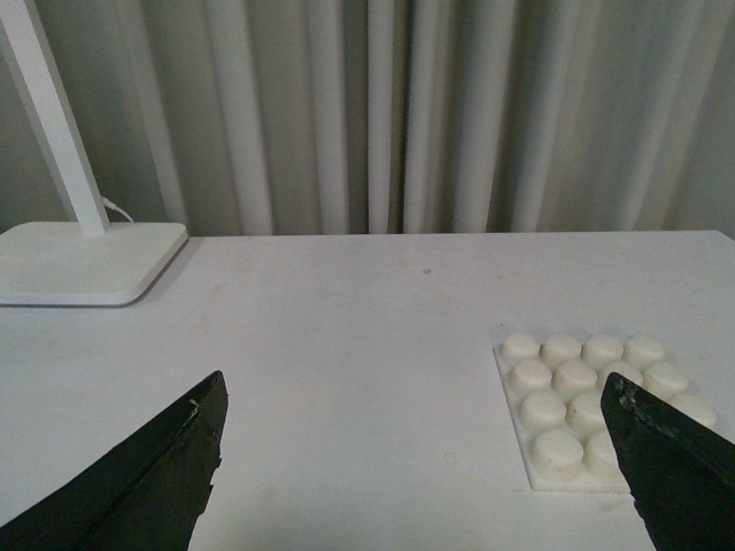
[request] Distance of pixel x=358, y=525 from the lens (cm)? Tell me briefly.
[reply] In this image, the depth of pixel x=358, y=525 is roughly 25.0 cm.
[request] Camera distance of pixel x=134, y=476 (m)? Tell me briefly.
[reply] Relative to the camera, pixel x=134, y=476 sits at a depth of 0.068 m.
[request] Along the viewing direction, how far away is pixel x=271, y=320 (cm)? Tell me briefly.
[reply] The estimated depth of pixel x=271, y=320 from the camera is 41.7 cm.
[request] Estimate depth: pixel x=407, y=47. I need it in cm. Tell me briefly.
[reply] Along the camera's viewing axis, pixel x=407, y=47 is 49.7 cm out.
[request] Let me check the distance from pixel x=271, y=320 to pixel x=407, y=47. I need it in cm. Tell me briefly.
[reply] The segment joining pixel x=271, y=320 and pixel x=407, y=47 has a length of 33.0 cm.
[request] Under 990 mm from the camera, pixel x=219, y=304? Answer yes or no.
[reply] yes
